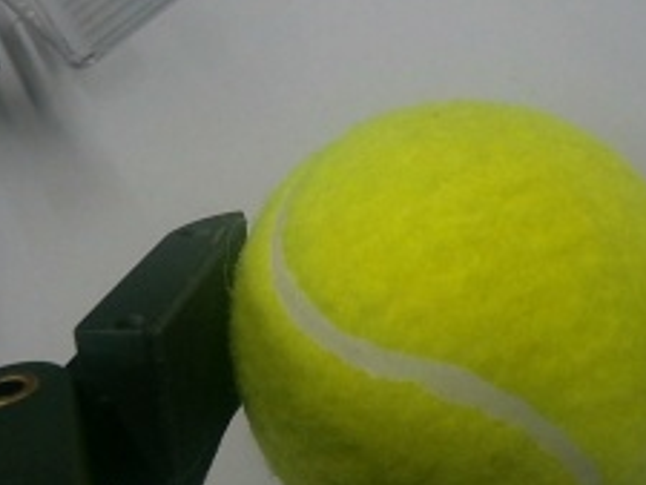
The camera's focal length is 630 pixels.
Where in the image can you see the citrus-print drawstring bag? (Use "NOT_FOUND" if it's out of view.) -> NOT_FOUND
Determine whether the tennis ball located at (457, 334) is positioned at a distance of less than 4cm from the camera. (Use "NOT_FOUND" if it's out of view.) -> no
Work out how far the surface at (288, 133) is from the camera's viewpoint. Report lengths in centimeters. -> around 23cm
